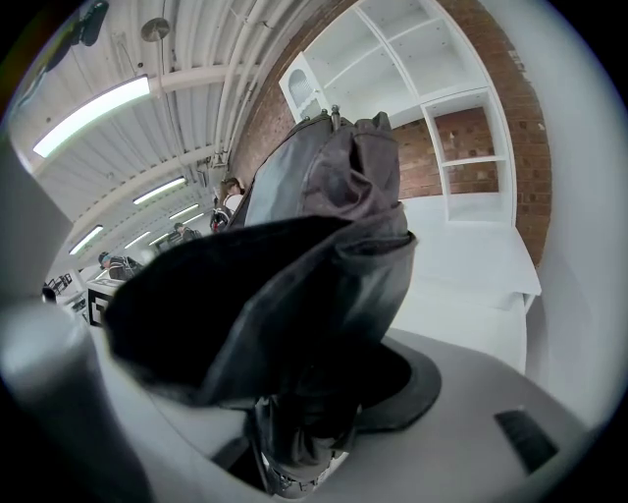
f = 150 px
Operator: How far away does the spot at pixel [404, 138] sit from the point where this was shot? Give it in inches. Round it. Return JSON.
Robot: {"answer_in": 27}
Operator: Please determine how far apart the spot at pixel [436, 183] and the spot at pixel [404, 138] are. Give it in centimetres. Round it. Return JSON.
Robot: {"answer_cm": 33}
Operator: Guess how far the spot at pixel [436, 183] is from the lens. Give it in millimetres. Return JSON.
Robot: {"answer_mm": 694}
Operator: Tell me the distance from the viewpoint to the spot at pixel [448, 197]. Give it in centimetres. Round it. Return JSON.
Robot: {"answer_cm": 51}
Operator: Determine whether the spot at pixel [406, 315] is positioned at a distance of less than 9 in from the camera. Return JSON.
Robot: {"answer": false}
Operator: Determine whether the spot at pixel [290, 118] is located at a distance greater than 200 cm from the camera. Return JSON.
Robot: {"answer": false}
